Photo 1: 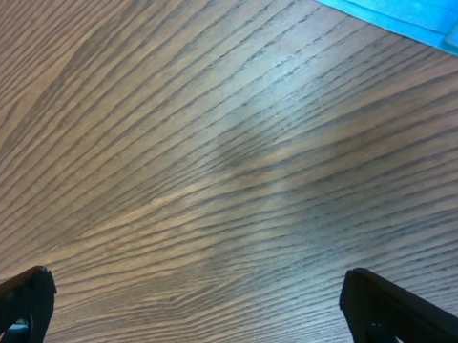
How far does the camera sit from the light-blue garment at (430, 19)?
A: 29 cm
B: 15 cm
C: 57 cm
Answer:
B
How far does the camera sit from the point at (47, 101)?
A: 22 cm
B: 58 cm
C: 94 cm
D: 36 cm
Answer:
A
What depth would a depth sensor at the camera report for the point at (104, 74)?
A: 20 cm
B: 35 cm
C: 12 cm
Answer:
A
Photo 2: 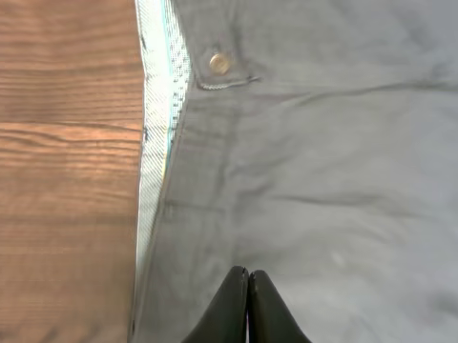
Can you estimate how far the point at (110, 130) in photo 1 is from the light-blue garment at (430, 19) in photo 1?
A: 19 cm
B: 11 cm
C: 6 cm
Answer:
A
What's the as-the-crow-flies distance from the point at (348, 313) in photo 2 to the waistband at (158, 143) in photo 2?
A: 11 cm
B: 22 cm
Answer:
B
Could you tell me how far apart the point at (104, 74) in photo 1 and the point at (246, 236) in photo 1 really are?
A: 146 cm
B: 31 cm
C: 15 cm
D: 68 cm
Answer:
C
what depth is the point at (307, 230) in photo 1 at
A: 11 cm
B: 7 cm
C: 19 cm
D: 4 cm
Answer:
C
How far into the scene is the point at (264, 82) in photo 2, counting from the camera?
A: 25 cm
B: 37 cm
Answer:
A
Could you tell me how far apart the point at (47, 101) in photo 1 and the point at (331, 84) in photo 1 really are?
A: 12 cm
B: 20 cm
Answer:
B
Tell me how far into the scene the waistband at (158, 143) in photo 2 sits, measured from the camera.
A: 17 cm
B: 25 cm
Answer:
B
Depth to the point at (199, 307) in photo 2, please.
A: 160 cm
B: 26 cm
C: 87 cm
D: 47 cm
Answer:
B
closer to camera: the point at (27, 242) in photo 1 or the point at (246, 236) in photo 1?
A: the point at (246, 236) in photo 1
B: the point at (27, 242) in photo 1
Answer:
A
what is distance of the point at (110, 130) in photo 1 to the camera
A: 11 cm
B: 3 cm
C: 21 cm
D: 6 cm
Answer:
C
